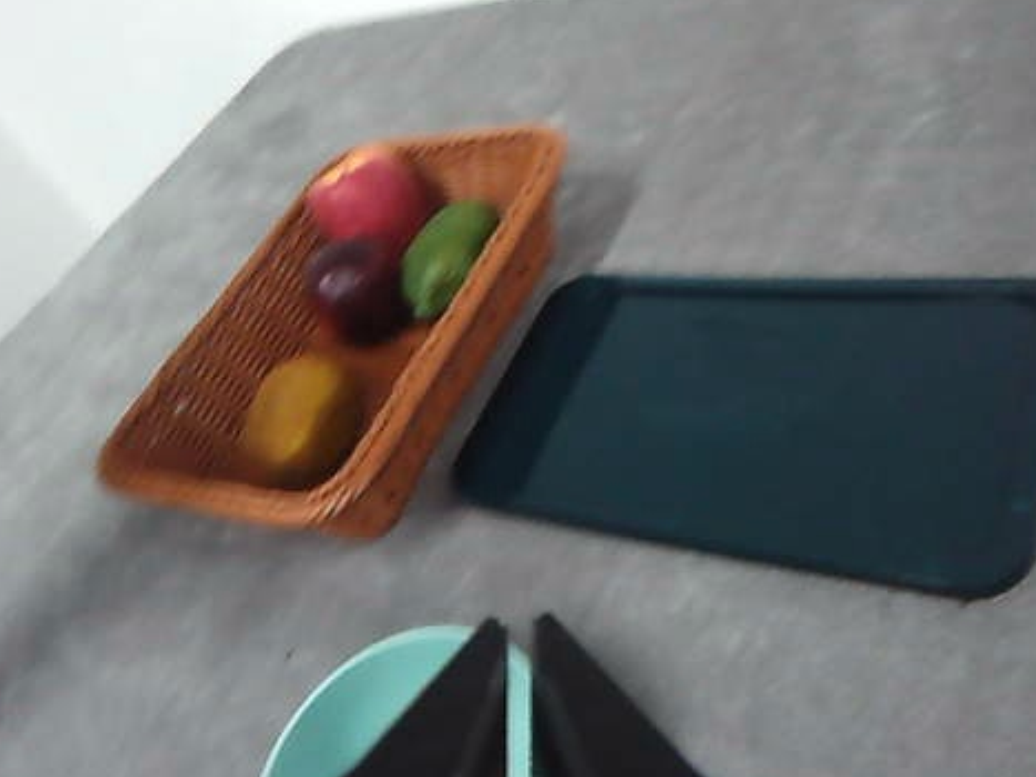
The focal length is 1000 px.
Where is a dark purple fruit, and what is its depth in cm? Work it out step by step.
Pixel: (351, 274)
Endpoints: (336, 243), (384, 338)
Span in pixels = √((384 − 336)² + (338 − 243)²) = 106 px
True span ≈ 6.1 cm
Depth = focal length × true span / span in pixels = 1000 × 6.1 / 106 = 57.5 cm
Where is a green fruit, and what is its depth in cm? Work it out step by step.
Pixel: (440, 256)
Endpoints: (412, 304), (473, 201)
Span in pixels = √((473 − 412)² + (304 − 201)²) = 120 px
True span ≈ 7.0 cm
Depth = focal length × true span / span in pixels = 1000 × 7.0 / 120 = 58.3 cm
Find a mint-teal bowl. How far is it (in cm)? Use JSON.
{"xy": [347, 713], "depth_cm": 39.2}
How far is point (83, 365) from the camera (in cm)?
75.2
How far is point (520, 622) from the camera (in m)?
0.438
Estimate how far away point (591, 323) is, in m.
0.546
